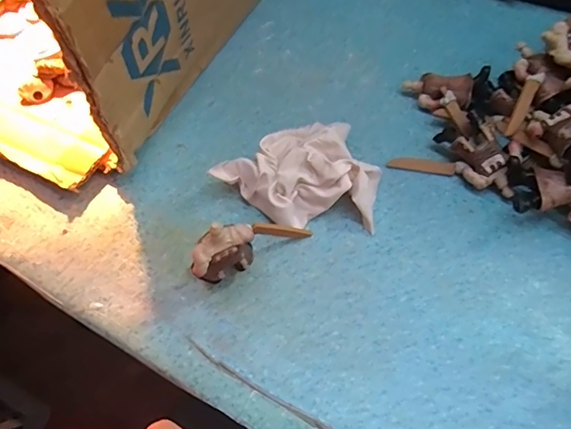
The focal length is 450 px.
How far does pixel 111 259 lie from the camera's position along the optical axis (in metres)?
0.274

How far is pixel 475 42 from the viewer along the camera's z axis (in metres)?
0.368

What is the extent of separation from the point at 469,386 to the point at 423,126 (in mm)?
178

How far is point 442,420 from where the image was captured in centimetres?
22.9

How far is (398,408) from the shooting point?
0.232 meters

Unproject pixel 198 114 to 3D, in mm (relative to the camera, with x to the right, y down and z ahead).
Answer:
(-64, -74, 333)

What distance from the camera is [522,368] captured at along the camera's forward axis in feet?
0.788

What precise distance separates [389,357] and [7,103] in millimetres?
314

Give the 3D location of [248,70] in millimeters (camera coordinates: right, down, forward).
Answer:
(-30, -115, 356)

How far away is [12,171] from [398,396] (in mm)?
287

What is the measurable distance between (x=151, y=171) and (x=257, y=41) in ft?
0.494

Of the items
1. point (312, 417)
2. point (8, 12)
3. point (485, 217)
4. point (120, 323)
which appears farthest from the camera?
point (8, 12)

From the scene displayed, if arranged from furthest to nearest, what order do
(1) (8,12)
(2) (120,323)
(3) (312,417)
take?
(1) (8,12)
(2) (120,323)
(3) (312,417)

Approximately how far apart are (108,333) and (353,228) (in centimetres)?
15.8

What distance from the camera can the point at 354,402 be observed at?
233 mm

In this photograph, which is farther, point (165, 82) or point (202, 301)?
point (165, 82)

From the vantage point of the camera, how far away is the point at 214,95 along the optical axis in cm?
34.2

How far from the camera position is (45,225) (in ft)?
0.947

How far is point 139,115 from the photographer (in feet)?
0.942

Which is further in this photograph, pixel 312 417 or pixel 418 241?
pixel 418 241

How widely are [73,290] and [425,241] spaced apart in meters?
0.217

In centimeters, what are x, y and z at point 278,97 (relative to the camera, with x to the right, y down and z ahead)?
(-0.5, -8.9, 34.1)
